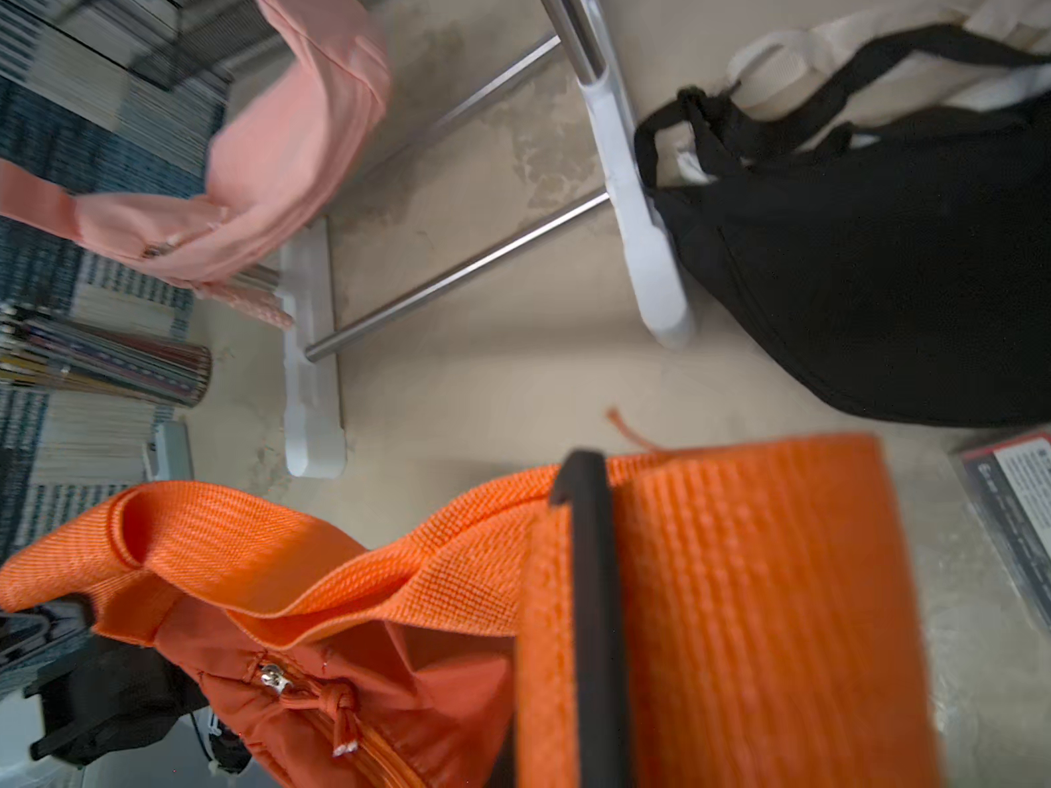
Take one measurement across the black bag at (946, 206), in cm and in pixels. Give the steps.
Physical size ≈ 23.3 cm
Edges: (915, 29), (986, 425)
Apparent size = √((986 - 915)² + (425 - 29)²) = 402 px
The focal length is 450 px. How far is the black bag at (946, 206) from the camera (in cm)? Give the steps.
Depth = focal length · physical size / apparent size = 450 · 23.3 / 402 = 26.1 cm
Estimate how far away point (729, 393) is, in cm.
32.4
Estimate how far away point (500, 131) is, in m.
0.453
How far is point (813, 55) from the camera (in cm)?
31.8
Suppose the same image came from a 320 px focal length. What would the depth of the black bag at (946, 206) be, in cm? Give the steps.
Depth = focal length · physical size / apparent size = 320 · 23.3 / 402 = 18.5 cm
